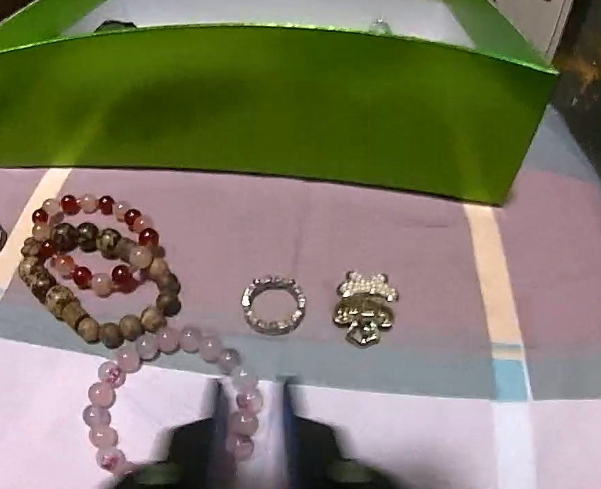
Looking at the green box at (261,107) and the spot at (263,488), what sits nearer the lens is the spot at (263,488).
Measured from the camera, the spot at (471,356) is 14cm away.
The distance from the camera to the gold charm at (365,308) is 14cm.
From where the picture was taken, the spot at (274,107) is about 16cm away.
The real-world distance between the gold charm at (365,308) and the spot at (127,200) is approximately 11cm.
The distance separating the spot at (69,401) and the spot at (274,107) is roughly 13cm.
